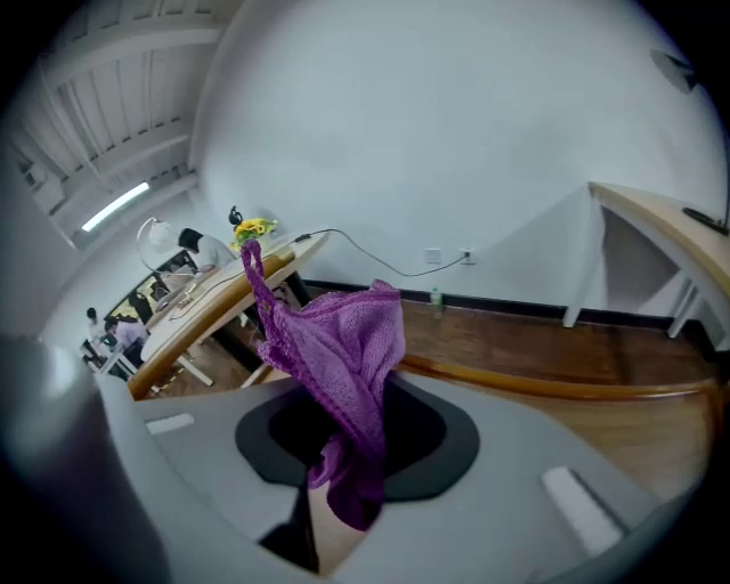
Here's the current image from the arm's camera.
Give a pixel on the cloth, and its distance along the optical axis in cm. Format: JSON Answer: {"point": [342, 342], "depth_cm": 8.9}
